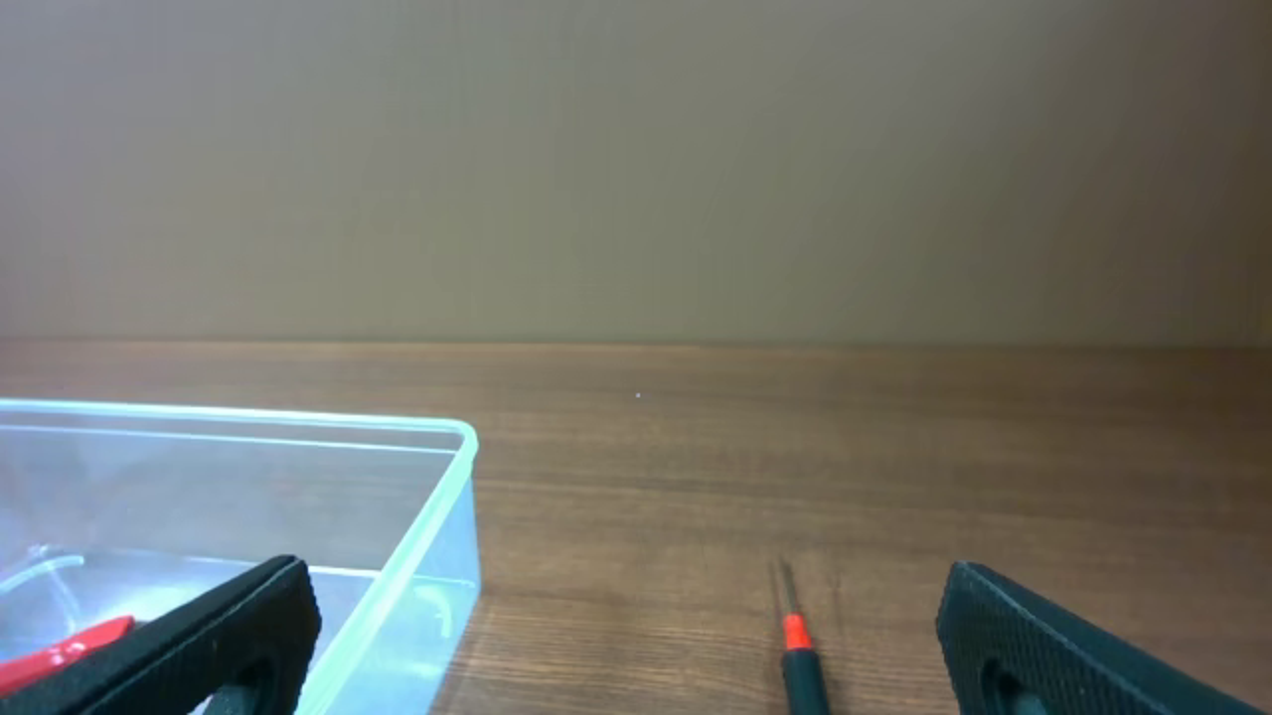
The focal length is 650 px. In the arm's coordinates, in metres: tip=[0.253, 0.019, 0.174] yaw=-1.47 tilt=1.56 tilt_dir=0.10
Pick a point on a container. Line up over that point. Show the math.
Container: pixel (156, 495)
Going straight down, the gripper lands: below the picture
Gap right in the picture ≈ -0.274 m
Gap up in the picture ≈ 0.221 m
Picture right, in the arm's axes = (cos(yaw), sin(yaw)) = (cos(-1.47), sin(-1.47)) = (0.101, -0.995)
Picture up, in the arm's axes = (-sin(yaw), cos(yaw)) = (0.995, 0.101)
Move = gap right × picture right + gap up × picture up = -0.274 × (0.101, -0.995) + 0.221 × (0.995, 0.101) = (0.192, 0.295) m
Target = tip + move = (0.253, 0.019) + (0.192, 0.295) = (0.445, 0.314) m
Length of the move = √(0.192² + 0.295²) = 0.352 m
Lined up already (within 0.02 m)? 0.352 ≥ 0.02, so no
